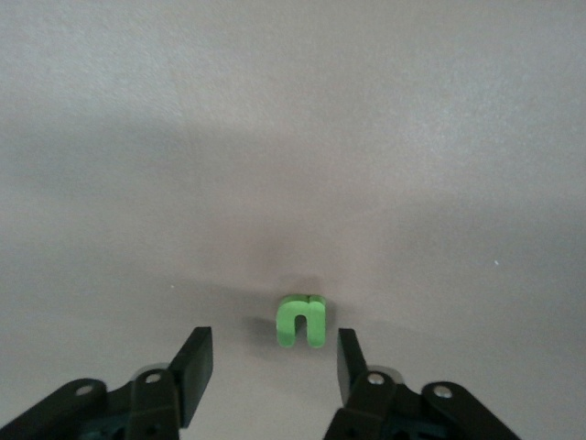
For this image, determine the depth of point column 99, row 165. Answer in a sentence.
The photo places point column 99, row 165 at a depth of 16.6 cm.
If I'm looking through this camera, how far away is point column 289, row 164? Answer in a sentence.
From the viewpoint of this photo, point column 289, row 164 is 16.0 cm away.
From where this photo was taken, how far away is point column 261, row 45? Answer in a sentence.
Point column 261, row 45 appears at a camera distance of 15.0 cm.
